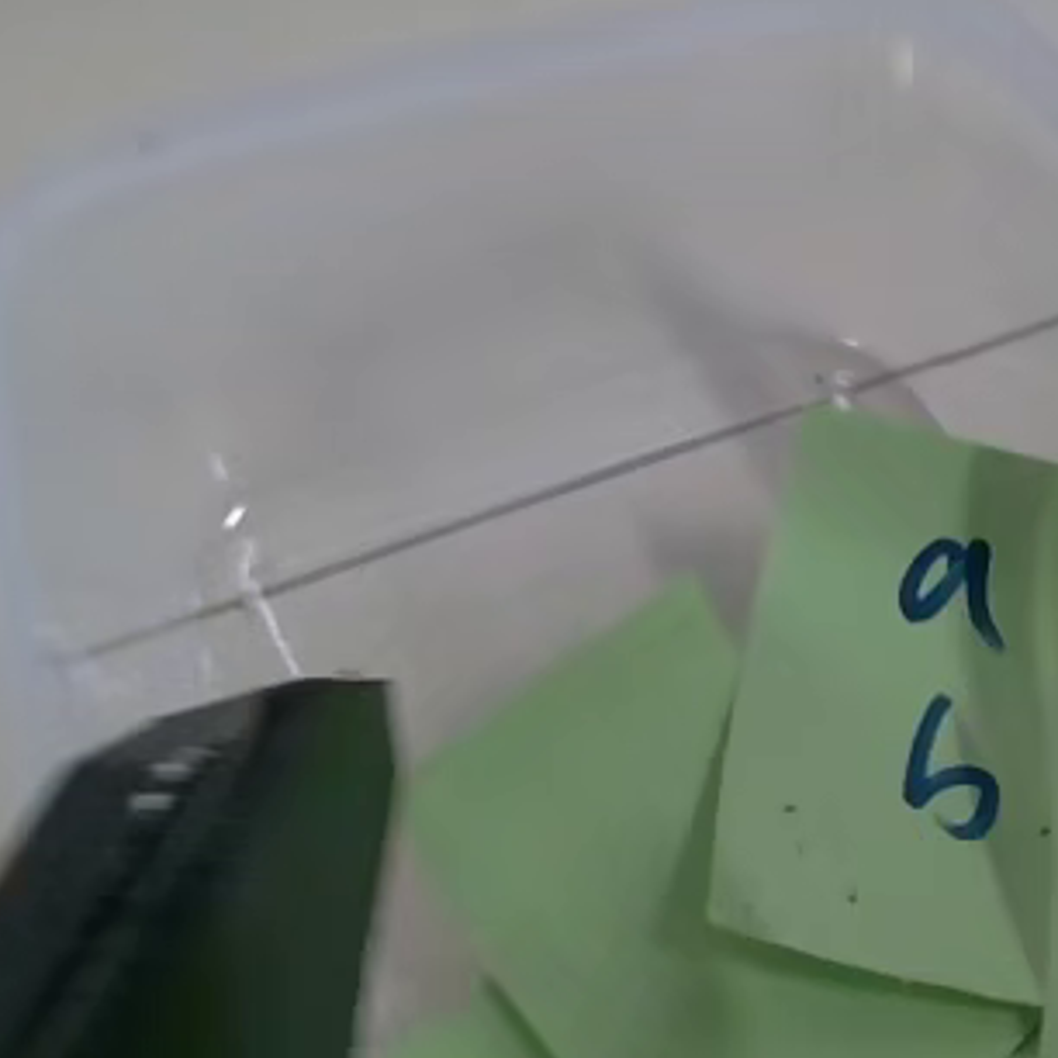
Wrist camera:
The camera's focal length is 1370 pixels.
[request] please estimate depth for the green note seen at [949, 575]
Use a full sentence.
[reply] The image puts the green note seen at [949, 575] at a depth of 19.0 centimetres.
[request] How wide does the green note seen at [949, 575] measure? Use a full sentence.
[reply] The width across the green note seen at [949, 575] works out to 4.1 centimetres.
